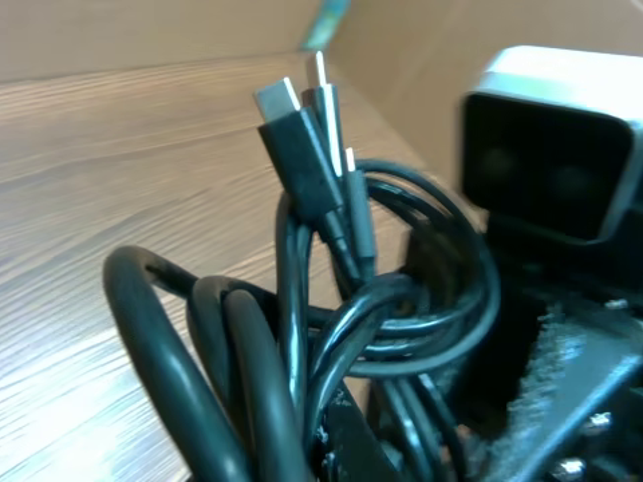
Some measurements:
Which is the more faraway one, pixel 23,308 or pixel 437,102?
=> pixel 437,102
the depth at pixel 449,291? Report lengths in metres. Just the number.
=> 0.139
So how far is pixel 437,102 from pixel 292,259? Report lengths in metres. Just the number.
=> 0.852
